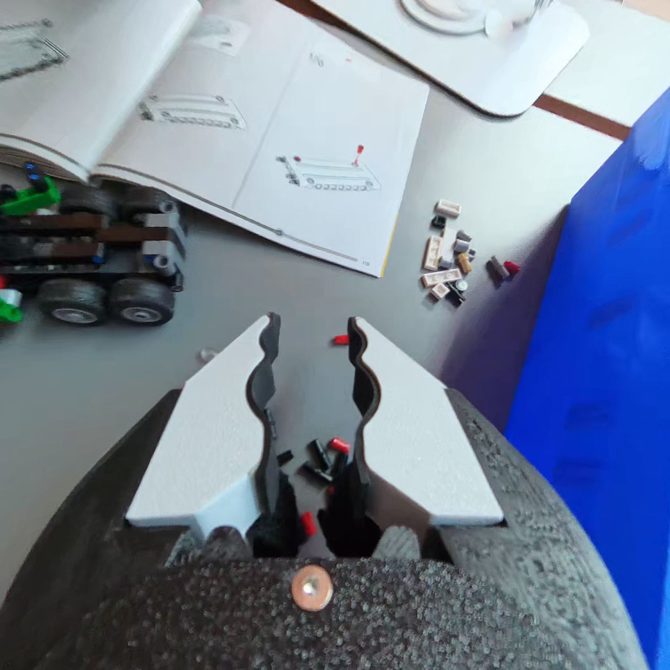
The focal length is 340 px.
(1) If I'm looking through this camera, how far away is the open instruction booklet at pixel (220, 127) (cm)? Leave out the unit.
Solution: 21.5
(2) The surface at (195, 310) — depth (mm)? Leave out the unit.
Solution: 190
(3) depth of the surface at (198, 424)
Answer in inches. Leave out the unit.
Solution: 3.1
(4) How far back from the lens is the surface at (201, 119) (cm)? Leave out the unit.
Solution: 21.3
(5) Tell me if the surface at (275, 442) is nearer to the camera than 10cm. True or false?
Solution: false
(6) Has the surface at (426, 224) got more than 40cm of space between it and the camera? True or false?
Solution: false
